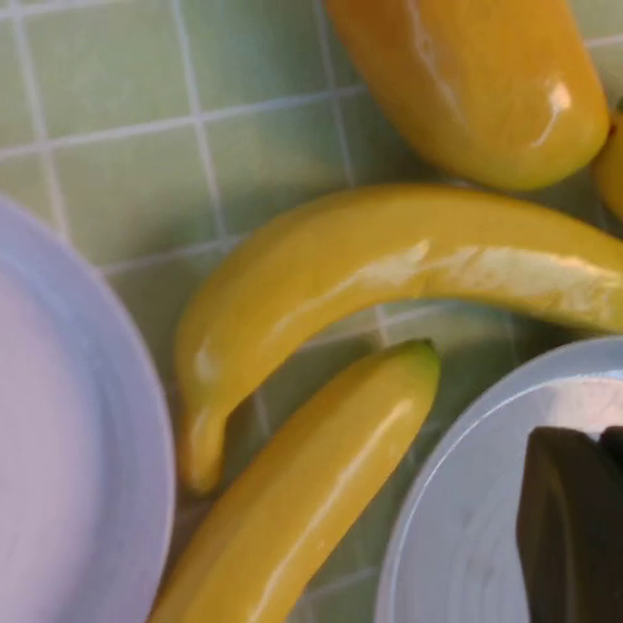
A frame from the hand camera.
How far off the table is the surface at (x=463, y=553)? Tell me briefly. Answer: Measured up from the table, the surface at (x=463, y=553) is at 0.000 metres.
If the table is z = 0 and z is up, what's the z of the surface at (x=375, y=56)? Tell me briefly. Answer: The surface at (x=375, y=56) is 0.034 metres above the table.
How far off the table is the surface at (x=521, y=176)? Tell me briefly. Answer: Relative to the table, the height of the surface at (x=521, y=176) is 0.040 metres.
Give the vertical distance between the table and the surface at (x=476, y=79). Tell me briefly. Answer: Relative to the table, the height of the surface at (x=476, y=79) is 0.053 metres.
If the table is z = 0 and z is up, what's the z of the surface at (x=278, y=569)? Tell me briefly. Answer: Relative to the table, the height of the surface at (x=278, y=569) is 0.036 metres.
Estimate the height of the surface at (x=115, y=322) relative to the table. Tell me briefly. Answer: The surface at (x=115, y=322) is 0.022 metres above the table.
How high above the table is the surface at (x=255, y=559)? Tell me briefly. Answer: The surface at (x=255, y=559) is 0.036 metres above the table.
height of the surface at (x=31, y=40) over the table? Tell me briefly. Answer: Relative to the table, the height of the surface at (x=31, y=40) is 0.000 metres.
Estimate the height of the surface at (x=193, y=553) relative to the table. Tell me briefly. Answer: Relative to the table, the height of the surface at (x=193, y=553) is 0.025 metres.
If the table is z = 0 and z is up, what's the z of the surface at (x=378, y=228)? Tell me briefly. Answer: Relative to the table, the height of the surface at (x=378, y=228) is 0.036 metres.
